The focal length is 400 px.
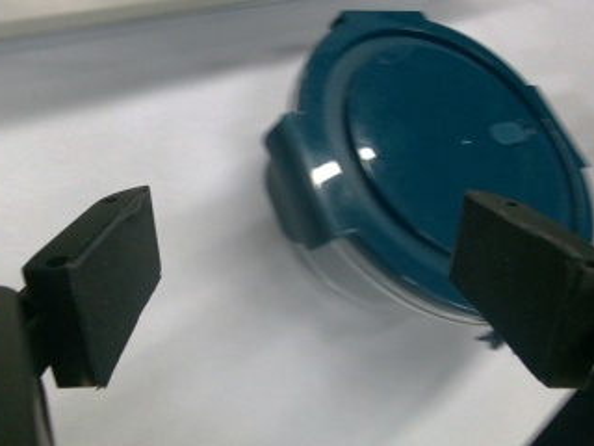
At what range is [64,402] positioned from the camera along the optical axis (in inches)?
5.48

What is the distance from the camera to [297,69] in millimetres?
254

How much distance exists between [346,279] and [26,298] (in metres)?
0.156

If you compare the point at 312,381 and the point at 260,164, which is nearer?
the point at 312,381

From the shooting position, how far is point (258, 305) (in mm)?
182

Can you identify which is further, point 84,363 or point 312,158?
point 312,158

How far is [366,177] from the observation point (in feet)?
0.487

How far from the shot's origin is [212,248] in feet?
0.607

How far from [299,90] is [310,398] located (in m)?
0.128

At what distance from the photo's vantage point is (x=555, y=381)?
0.079 metres

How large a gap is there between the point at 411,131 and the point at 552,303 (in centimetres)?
10.3

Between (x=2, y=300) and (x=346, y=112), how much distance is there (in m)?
0.129

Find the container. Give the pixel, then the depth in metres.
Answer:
(450, 147), 0.170 metres

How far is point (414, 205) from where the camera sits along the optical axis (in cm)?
15.0

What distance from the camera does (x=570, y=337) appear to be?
7.6 centimetres

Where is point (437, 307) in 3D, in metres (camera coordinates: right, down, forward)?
(0.049, 0.029, 0.142)

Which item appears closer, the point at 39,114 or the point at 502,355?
the point at 39,114

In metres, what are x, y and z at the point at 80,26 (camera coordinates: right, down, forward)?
(-0.113, -0.102, 0.204)
